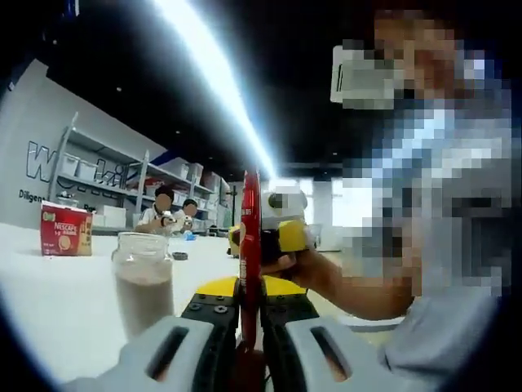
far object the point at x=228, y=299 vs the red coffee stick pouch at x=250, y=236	The red coffee stick pouch at x=250, y=236
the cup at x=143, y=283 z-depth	0.13 m
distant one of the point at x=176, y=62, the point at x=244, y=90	The point at x=244, y=90
